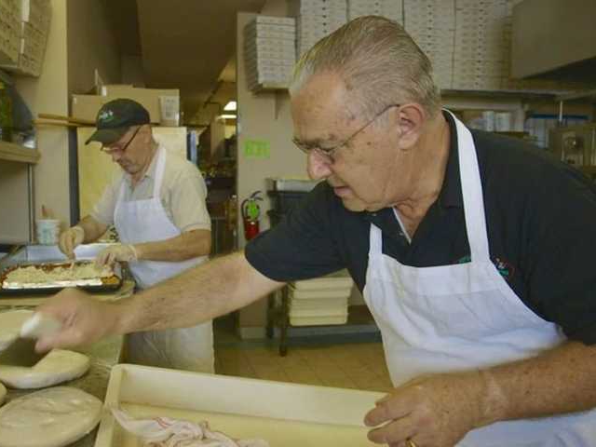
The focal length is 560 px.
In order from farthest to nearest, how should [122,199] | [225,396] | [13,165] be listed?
1. [13,165]
2. [122,199]
3. [225,396]

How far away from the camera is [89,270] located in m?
2.41

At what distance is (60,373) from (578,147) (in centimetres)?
374

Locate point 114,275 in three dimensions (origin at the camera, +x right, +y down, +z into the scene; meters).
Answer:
(-0.78, 0.22, 2.36)

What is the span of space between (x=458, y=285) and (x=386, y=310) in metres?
0.21

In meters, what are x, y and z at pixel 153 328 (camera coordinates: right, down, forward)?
(-0.35, 0.25, 1.34)

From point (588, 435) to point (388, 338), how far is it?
45cm

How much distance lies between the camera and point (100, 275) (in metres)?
2.36

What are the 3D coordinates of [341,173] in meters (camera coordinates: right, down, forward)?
(0.09, -0.10, 1.10)

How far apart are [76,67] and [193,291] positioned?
2.92 m

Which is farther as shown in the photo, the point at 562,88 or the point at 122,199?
the point at 562,88

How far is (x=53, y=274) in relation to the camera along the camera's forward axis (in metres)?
2.36

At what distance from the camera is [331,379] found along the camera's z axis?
3.87m

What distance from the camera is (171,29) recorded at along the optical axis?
5075 mm

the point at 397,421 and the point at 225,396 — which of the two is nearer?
the point at 397,421

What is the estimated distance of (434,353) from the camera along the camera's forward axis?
1.21 m

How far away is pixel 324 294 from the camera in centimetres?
432

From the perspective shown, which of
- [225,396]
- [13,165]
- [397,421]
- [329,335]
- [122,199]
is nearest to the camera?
[397,421]

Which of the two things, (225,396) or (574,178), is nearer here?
(574,178)

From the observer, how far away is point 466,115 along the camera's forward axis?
464 centimetres

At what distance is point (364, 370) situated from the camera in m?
4.07

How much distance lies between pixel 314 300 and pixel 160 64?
4.05 metres

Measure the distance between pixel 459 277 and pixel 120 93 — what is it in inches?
127
